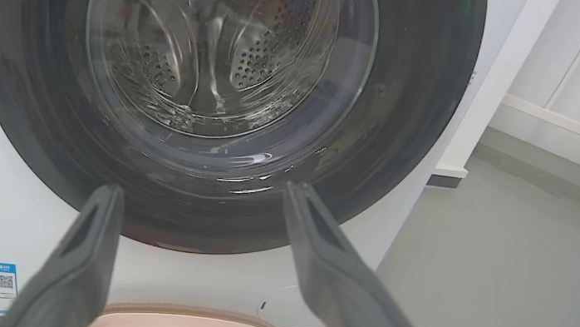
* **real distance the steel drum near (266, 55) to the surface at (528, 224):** 122.7 cm
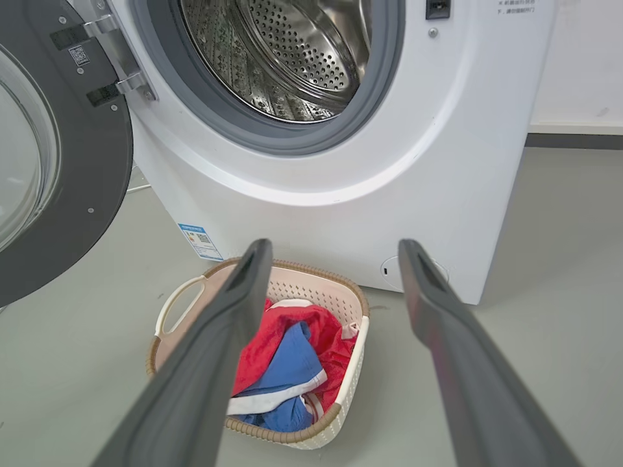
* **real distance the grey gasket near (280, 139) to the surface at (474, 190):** 27.3 cm
